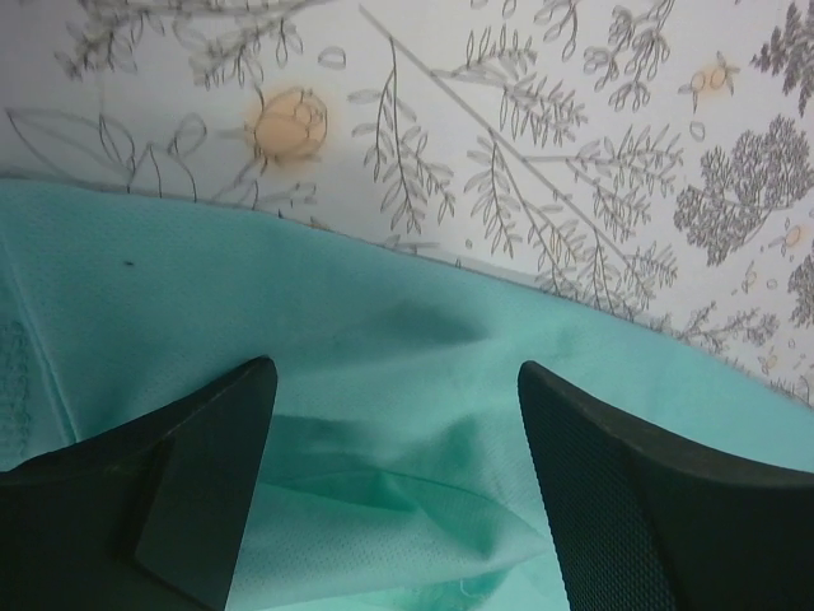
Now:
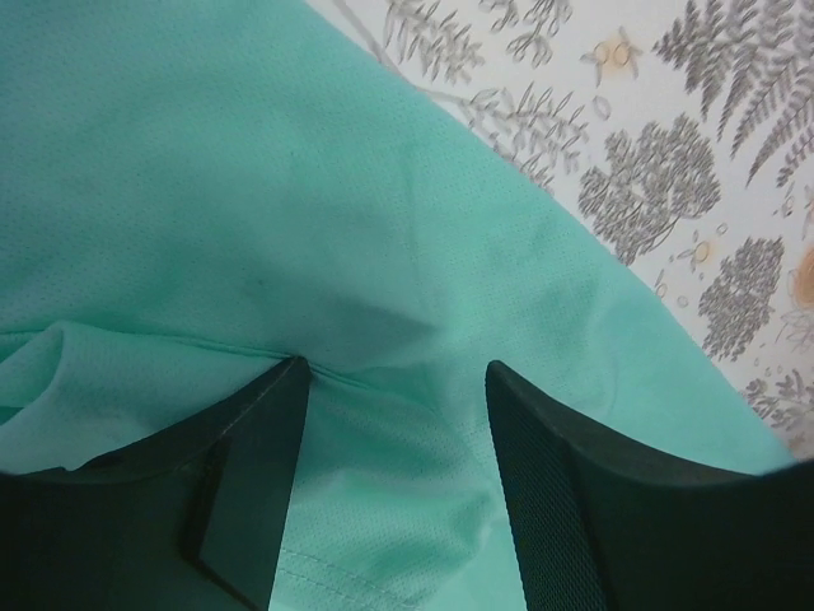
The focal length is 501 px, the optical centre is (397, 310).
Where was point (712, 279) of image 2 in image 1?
[803, 258]
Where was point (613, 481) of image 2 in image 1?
on the gripper
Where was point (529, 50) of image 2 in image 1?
[629, 97]
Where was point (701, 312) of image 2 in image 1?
[790, 289]
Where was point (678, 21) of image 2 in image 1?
[777, 29]
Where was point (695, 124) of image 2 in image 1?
[790, 122]
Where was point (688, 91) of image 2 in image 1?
[786, 92]
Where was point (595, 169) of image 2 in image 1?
[690, 187]
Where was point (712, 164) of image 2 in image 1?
[807, 155]
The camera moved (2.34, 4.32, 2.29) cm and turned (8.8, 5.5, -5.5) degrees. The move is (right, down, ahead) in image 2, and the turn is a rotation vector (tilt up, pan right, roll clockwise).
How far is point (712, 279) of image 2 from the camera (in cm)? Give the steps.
In image 1: (803, 258)
Lens distortion: small
With the camera's turn undone = (803, 258) rotated by (-8.8, -5.5, 5.5) degrees = (729, 370)
Parallax in y = 370 - 279 = 91 px
Pixels from centre = 370 - 310 = 60 px
Depth = (focal length * move down - pixels from centre * move ahead) / parallax = (501 * 4.32 - 60 * 2.29) / 91 = (2164.32 - 137.4) / 91 = 2026.92 / 91 = 22.3 cm
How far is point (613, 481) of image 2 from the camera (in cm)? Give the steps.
In image 1: it moves with the camera, so can't triangulate
Depth by eye ~ 6.1 cm
